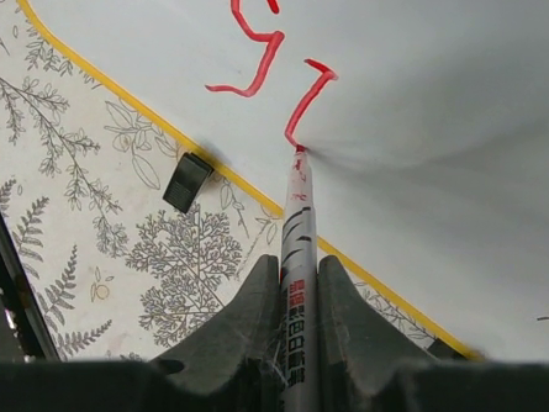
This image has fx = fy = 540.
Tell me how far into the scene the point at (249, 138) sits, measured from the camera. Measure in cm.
Its depth is about 20.8 cm.

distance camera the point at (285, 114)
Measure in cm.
Its depth is about 18.6 cm.

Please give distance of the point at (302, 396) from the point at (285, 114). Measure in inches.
4.3 in

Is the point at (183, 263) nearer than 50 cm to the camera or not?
Yes

